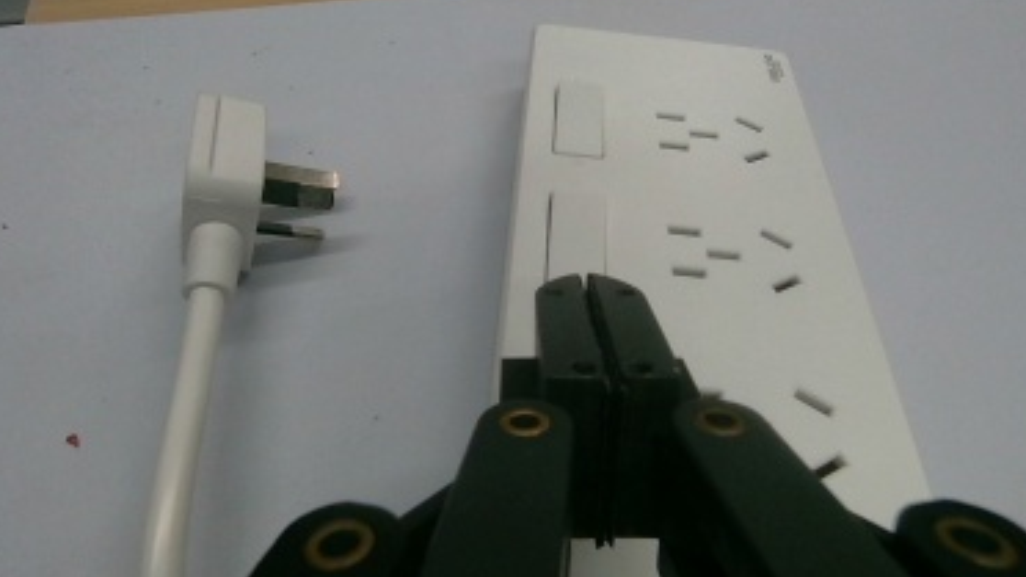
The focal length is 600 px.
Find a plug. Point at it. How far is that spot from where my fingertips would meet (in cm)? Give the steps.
Where the fingertips would meet: at (572, 332), depth ≈ 11.4 cm
Plug: at (235, 183), depth ≈ 13.7 cm
Ahead = object depth - fingertip depth = 13.7 - 11.4 = 2.3 cm
Right of the fingertips ≈ -7.5 cm
Down from the fingertips ≈ -3.3 cm
Distance = sqrt(ahead^2 + right^2 + down^2) = sqrt(2.3^2 + (-7.5)^2 + (-3.3)^2) = 8.5 cm
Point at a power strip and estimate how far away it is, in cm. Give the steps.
Pixel: (674, 200)
Edges: (511, 252), (862, 292)
Span in pixels = sqrt((862 - 511)^2 + (292 - 252)^2) = 353 px
Physical span ≈ 8.4 cm
Distance from the camera = focal length * physical span / span in pixels = 600 * 8.4 / 353 = 14.3 cm
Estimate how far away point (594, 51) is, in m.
0.191
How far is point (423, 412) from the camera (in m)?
0.142
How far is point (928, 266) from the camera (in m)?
0.181
